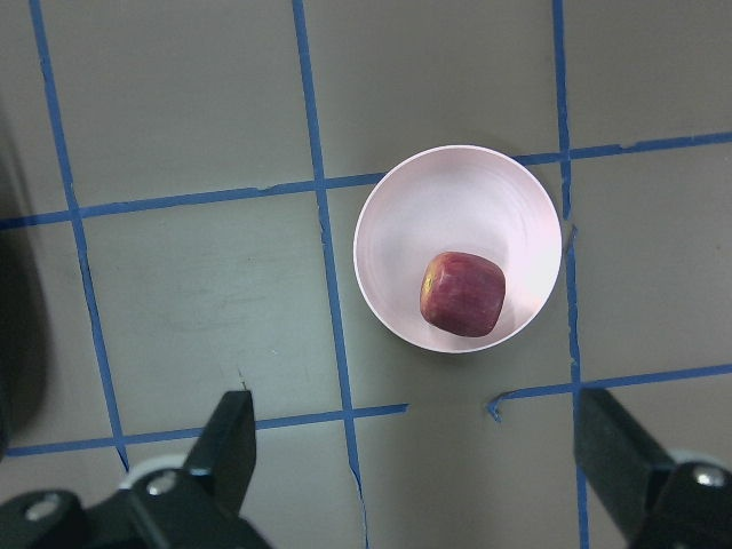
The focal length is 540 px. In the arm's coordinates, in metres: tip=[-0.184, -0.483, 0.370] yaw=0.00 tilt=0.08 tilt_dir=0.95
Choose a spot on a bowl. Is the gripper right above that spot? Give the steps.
Bowl: pixel (469, 199)
Going straight down, the gripper lands at: (379, 260)
Gap right in the image ≈ 0.088 m
Gap up in the image ≈ 0.056 m
Image right, in the arm's axes = (cos(yaw), sin(yaw)) = (cos(0.00), sin(0.00)) = (1.000, 0.000)
Image up, in the arm's axes = (-sin(yaw), cos(yaw)) = (0.000, 1.000)
Move = gap right · image right + gap up · image up = 0.088 · (1.000, 0.000) + 0.056 · (0.000, 1.000) = (0.088, 0.056) m
Target = tip + move = (-0.184, -0.483) + (0.088, 0.056) = (-0.096, -0.427) m
Length of the move = √(0.088² + 0.056²) = 0.104 m
Lined up (within 0.02 m)? 0.104 ≥ 0.02, so no
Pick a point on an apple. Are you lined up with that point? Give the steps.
Apple: pixel (463, 285)
Going straight down, the gripper lands at: (379, 260)
Gap right in the image ≈ 0.070 m
Gap up in the image ≈ -0.015 m
Image right, in the arm's axes = (cos(yaw), sin(yaw)) = (cos(0.00), sin(0.00)) = (1.000, 0.000)
Image up, in the arm's axes = (-sin(yaw), cos(yaw)) = (0.000, 1.000)
Move = gap right · image right + gap up · image up = 0.070 · (1.000, 0.000) + (-0.015) · (0.000, 1.000) = (0.070, -0.015) m
Target = tip + move = (-0.184, -0.483) + (0.070, -0.015) = (-0.114, -0.498) m
Length of the move = √(0.070² + (-0.015)²) = 0.072 m
Lined up (within 0.02 m)? 0.072 ≥ 0.02, so no
